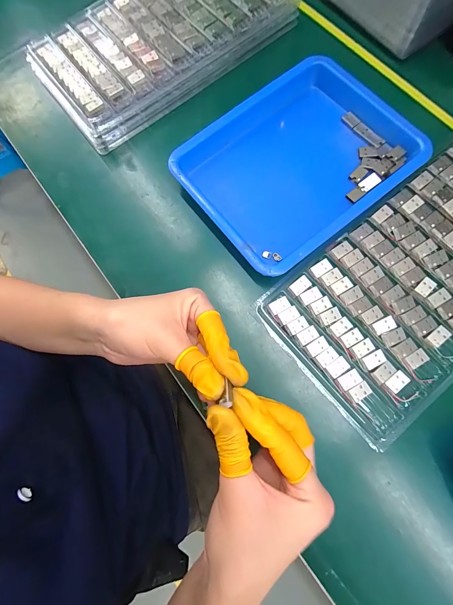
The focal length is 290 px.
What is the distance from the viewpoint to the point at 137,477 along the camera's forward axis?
0.332m

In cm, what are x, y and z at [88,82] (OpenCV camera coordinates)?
(-15.6, -24.9, 32.6)

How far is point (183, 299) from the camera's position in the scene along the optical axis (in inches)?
8.62

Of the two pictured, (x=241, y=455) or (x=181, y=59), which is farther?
(x=181, y=59)

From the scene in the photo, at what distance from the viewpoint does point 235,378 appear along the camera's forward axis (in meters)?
0.179

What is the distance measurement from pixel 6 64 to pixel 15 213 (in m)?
0.946

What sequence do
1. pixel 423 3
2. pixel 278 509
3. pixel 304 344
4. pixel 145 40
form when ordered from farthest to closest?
pixel 145 40
pixel 423 3
pixel 304 344
pixel 278 509

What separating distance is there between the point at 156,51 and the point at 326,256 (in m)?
0.301

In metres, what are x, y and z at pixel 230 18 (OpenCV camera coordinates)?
(0.005, -0.331, 0.337)

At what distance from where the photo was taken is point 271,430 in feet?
0.562

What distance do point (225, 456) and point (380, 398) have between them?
0.496 feet

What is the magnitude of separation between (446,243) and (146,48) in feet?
1.257

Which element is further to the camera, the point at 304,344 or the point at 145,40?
the point at 145,40

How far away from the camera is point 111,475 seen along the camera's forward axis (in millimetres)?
328

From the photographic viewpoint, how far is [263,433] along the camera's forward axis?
172 mm

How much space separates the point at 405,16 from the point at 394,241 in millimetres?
257

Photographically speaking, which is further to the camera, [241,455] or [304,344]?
[304,344]

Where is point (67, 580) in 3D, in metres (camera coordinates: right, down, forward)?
(-0.113, 0.197, 0.206)

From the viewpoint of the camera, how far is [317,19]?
35.4cm

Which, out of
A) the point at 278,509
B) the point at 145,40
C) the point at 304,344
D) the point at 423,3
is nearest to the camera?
the point at 278,509

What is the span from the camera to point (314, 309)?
26.9 cm

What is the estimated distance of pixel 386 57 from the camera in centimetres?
34.5

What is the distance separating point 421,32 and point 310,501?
458 mm
